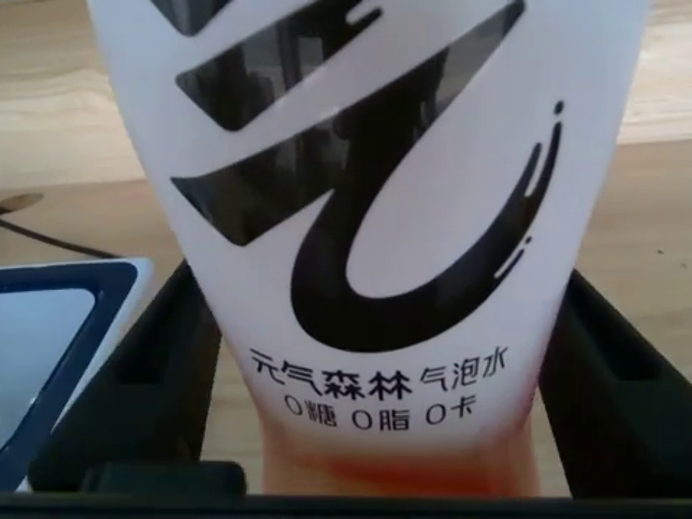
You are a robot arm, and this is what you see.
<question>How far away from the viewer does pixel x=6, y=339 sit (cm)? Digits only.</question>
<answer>15.2</answer>
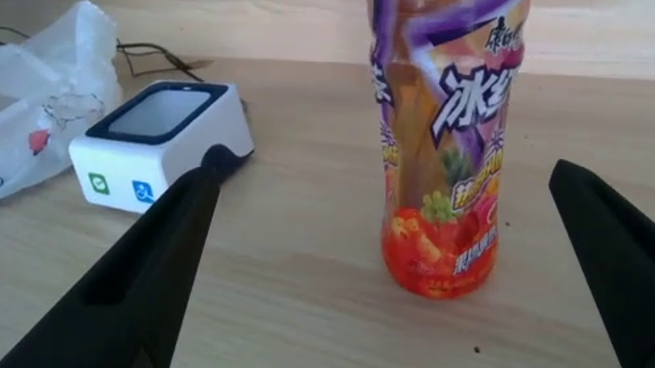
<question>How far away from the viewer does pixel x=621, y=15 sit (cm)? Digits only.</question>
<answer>42.8</answer>
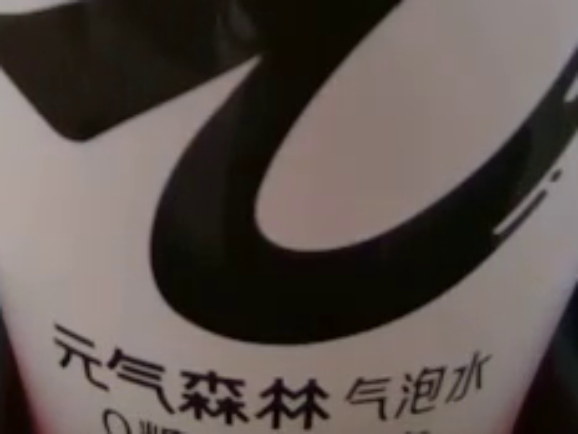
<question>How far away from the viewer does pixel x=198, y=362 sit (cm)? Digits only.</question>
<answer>6.8</answer>
